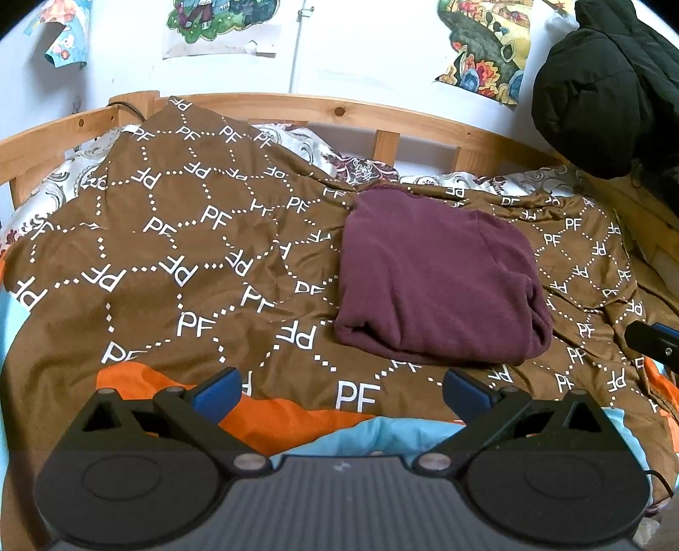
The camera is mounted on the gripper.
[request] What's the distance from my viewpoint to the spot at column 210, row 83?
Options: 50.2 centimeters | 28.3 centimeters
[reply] 50.2 centimeters
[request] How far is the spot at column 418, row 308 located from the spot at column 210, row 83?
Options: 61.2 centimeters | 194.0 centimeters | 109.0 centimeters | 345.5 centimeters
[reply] 61.2 centimeters
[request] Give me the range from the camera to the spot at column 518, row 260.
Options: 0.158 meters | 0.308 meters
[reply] 0.308 meters
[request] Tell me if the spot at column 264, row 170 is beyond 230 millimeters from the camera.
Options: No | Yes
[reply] Yes
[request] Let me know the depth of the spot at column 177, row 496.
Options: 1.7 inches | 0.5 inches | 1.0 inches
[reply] 1.7 inches
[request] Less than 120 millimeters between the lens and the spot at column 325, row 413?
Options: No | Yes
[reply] No
